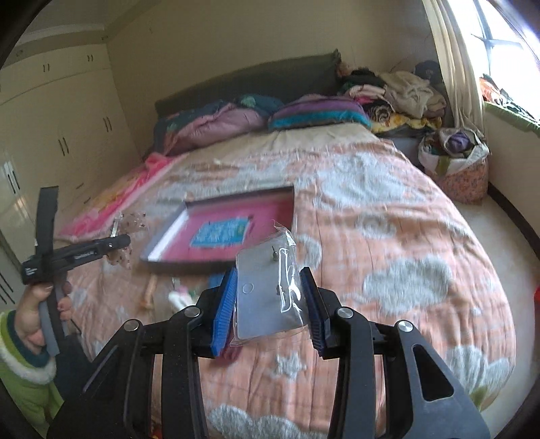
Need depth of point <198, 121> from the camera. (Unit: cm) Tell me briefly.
I'd say 128.4 cm.
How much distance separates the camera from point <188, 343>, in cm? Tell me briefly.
It's about 5.7 cm away.
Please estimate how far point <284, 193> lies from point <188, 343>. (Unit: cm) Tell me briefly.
It comes to 43.3 cm.
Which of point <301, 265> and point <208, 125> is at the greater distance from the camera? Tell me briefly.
Point <208, 125> lies farther out.
